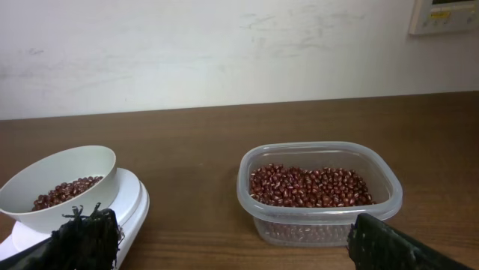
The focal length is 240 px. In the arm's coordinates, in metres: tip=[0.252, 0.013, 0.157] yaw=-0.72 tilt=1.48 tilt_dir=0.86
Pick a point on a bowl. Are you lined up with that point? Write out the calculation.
Bowl: at (280, 223)
Spot straight below the gripper: below the image
Error right in the image ≈ 0.028 m
Error up in the image ≈ 0.087 m
Image right, in the arm's axes = (cos(yaw), sin(yaw)) = (cos(-0.72), sin(-0.72)) = (0.752, -0.659)
Image up, in the arm's axes = (-sin(yaw), cos(yaw)) = (0.659, 0.752)
Move = error right × image right + error up × image up = 0.028 × (0.752, -0.659) + 0.087 × (0.659, 0.752) = (0.078, 0.047) m
New position = tip + move = (0.252, 0.013) + (0.078, 0.047) = (0.330, 0.060) m
Distance to move = √(0.078² + 0.047²) = 0.091 m
Lined up (within 0.02 m)? 0.091 ≥ 0.02, so no
